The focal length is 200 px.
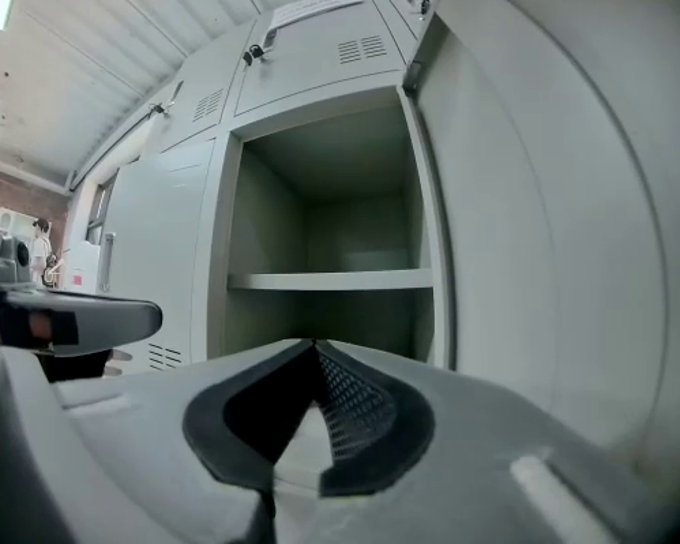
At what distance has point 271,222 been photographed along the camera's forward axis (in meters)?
0.399

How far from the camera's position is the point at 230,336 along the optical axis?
0.263 m

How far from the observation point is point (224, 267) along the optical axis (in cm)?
23.9

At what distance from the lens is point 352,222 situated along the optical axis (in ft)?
1.932

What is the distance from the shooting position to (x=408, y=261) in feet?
1.754

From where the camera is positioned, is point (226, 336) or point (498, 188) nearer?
point (498, 188)

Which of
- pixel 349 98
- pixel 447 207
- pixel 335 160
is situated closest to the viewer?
pixel 447 207

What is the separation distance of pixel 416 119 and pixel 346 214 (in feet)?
1.393

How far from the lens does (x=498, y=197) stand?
0.366ft

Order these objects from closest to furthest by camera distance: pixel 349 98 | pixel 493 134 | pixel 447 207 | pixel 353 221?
pixel 493 134, pixel 447 207, pixel 349 98, pixel 353 221

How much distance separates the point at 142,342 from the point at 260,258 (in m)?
0.243

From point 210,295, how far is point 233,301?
0.186 ft

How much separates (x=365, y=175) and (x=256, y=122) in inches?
10.44

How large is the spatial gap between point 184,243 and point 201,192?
74mm

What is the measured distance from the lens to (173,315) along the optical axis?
22.6 cm

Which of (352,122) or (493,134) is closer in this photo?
(493,134)

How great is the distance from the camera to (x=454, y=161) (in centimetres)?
14.8

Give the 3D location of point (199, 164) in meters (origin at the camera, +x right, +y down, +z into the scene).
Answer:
(-0.209, -0.157, 0.239)

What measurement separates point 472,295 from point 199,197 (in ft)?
1.084

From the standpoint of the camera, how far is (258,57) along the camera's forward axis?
0.758 feet

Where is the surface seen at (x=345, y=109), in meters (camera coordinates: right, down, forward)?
(0.011, -0.202, 0.212)

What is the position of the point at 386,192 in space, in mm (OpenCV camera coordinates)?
(129, -212, 529)

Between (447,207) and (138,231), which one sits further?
(138,231)
